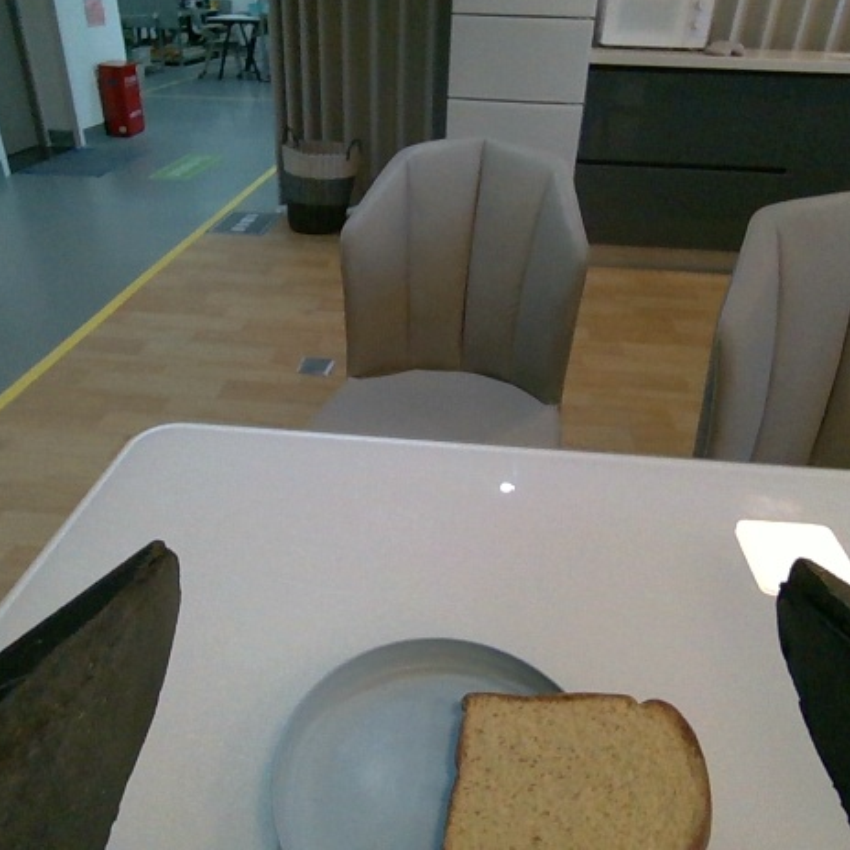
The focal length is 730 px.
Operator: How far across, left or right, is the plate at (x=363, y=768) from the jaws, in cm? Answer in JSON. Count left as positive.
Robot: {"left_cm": 3.8}
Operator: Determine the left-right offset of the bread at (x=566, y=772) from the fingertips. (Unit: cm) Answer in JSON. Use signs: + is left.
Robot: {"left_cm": -8.6}
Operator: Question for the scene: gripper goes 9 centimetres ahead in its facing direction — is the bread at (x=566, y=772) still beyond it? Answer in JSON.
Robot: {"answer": true}
